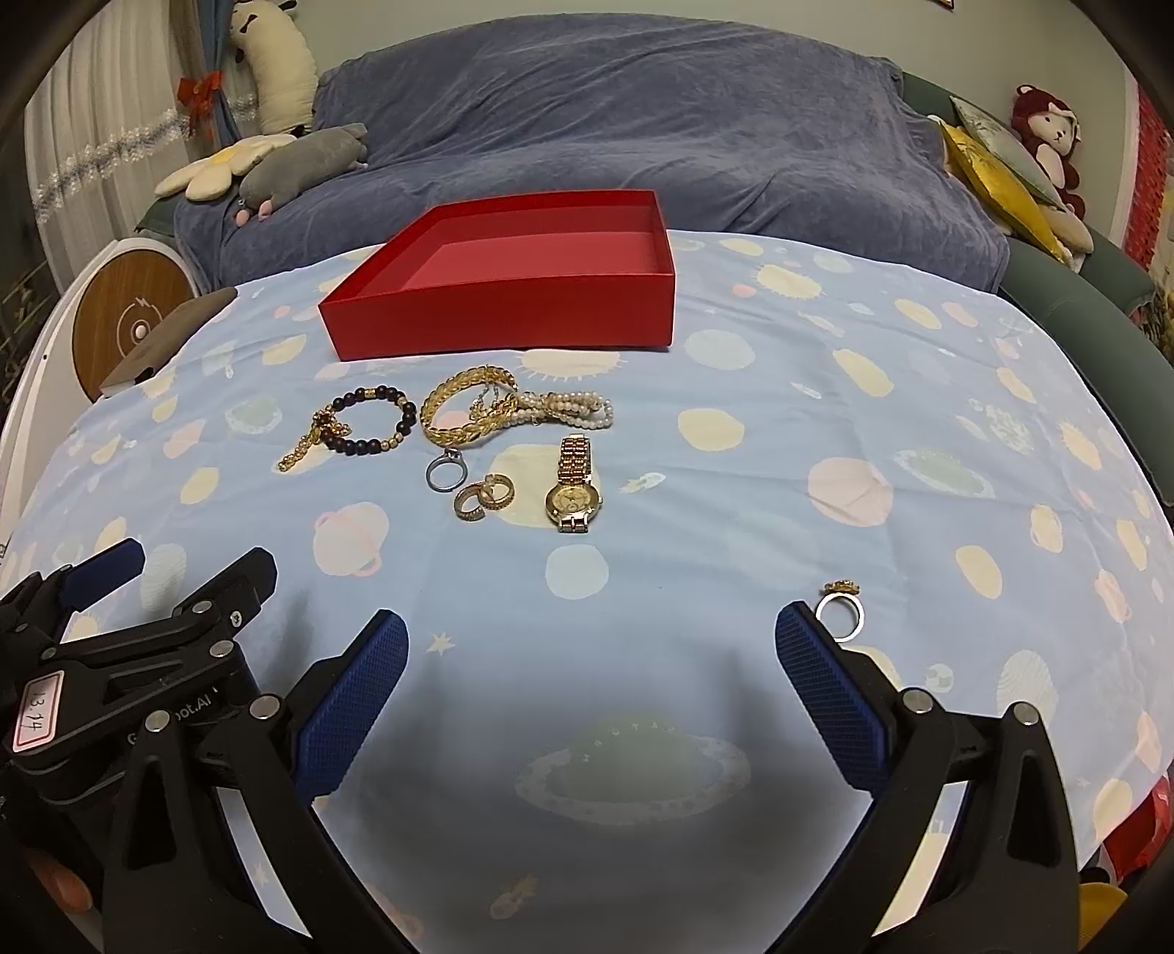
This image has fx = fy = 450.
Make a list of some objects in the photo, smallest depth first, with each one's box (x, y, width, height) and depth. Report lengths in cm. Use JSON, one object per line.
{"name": "gold ring", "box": [814, 580, 50, 64], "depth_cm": 15.7}
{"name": "gold wristwatch", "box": [545, 434, 57, 99], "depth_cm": 19.2}
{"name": "gold ring", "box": [476, 473, 39, 38], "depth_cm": 20.3}
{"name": "gold bracelet", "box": [420, 365, 193, 83], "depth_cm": 22.4}
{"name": "black bead bracelet", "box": [277, 385, 141, 88], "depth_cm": 23.6}
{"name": "red box", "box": [319, 190, 356, 170], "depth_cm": 36.5}
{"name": "gray plush toy", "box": [236, 123, 132, 103], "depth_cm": 84.9}

